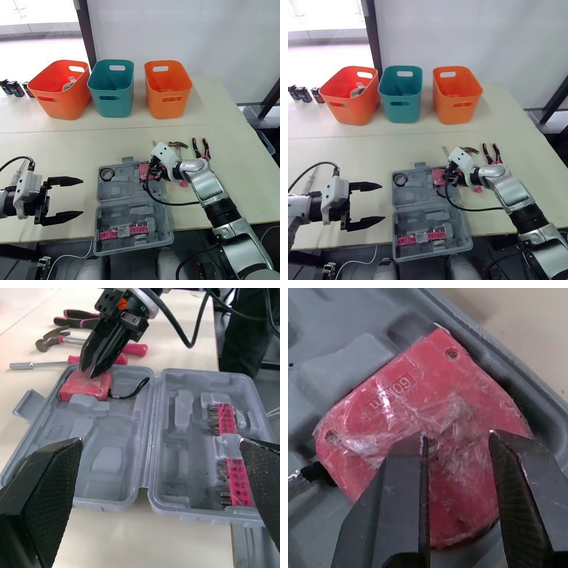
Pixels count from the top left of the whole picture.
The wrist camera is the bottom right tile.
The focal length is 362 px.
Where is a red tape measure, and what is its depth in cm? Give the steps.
Position in the image: (400, 409)
Endpoints: (368, 378), (494, 521)
Span in the image = sqrt((494 - 368)^2 + (521 - 378)^2) = 191 px
Physical span ≈ 5.5 cm
Distance = focal length * physical span / span in the image = 362 * 5.5 / 191 = 10.4 cm
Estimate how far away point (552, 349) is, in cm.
12.5
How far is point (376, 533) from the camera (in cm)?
6.1
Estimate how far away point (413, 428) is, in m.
0.104
